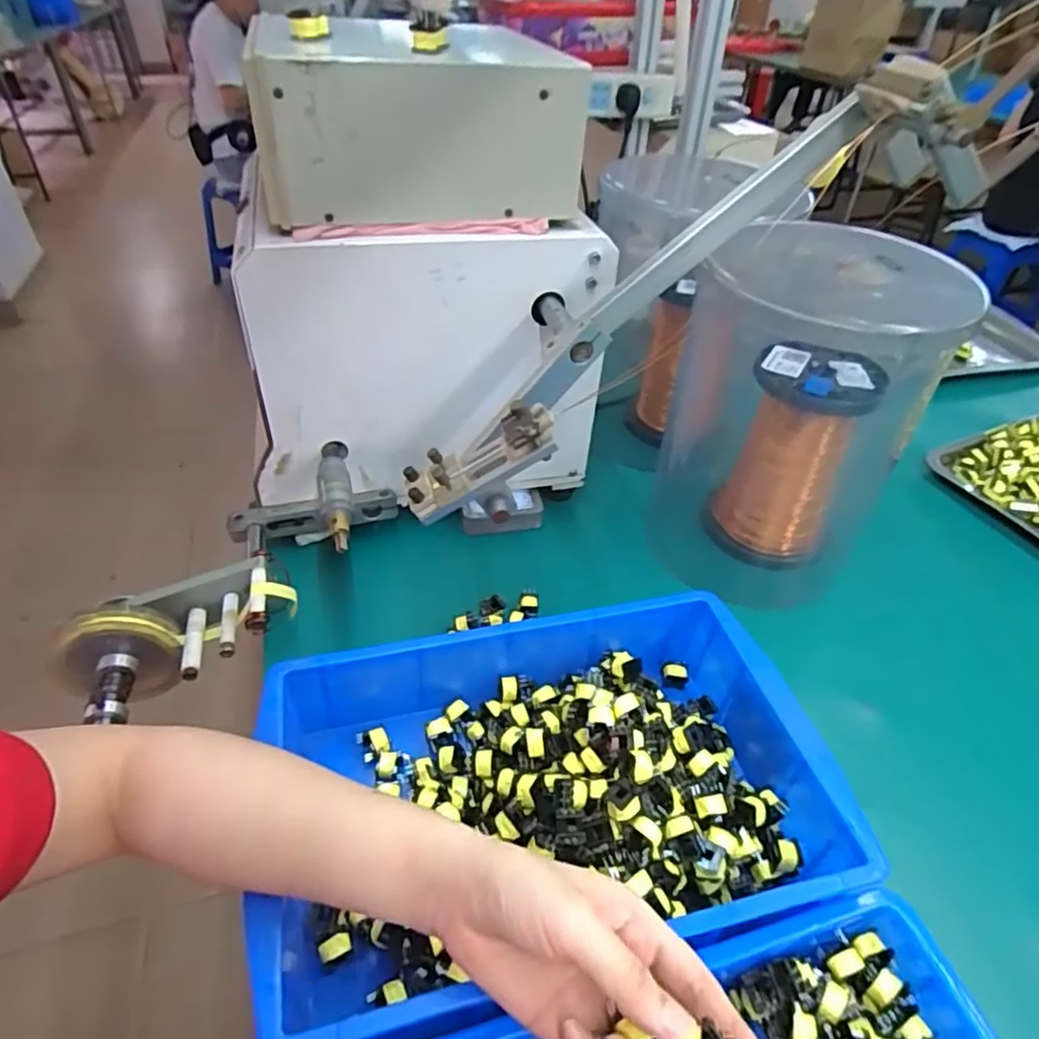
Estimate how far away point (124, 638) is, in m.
0.53
